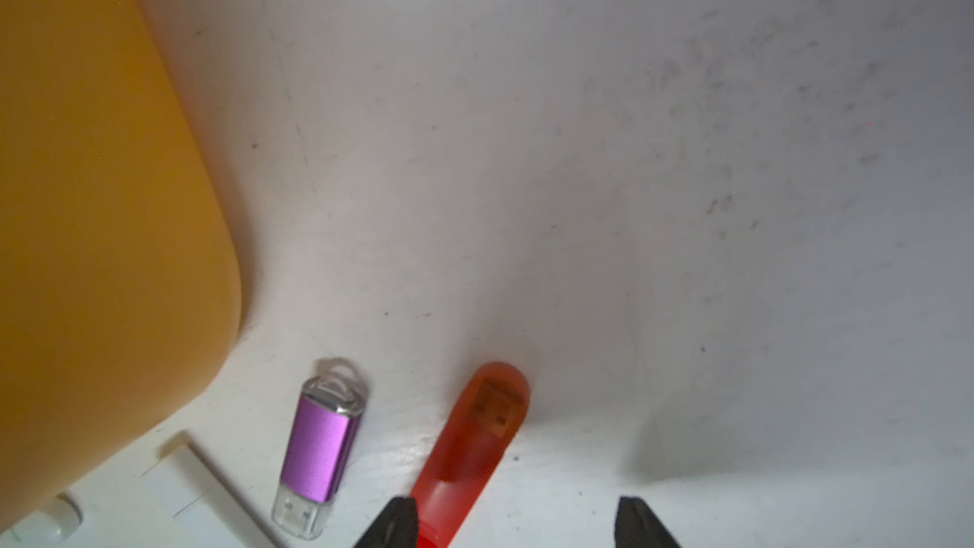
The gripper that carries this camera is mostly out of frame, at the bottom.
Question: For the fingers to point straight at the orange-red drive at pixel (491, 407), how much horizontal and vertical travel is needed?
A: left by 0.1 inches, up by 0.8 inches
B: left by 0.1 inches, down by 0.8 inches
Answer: A

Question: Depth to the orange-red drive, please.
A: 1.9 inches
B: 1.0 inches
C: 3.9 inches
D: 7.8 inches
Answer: C

